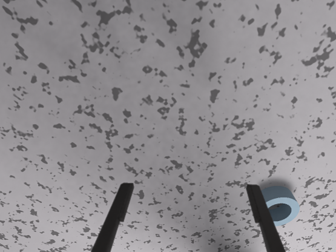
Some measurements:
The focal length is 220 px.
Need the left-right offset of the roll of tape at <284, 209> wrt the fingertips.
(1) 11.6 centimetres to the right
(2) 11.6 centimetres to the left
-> (1) 11.6 centimetres to the right
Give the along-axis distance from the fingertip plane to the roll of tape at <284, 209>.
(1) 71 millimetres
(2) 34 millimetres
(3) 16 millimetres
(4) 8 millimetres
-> (1) 71 millimetres
